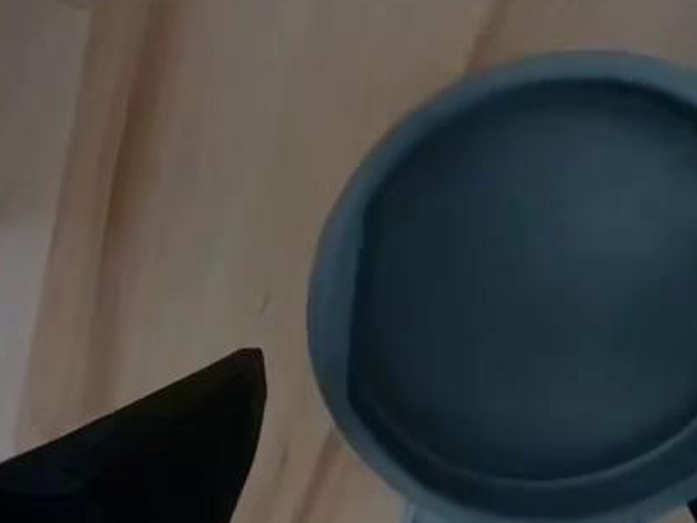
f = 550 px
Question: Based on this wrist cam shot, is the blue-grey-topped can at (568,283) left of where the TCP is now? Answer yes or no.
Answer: no

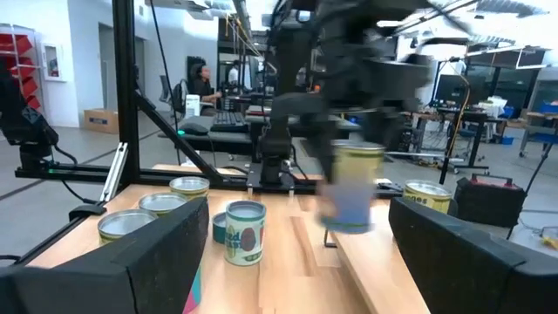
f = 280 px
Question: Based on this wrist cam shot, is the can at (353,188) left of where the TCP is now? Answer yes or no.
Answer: no

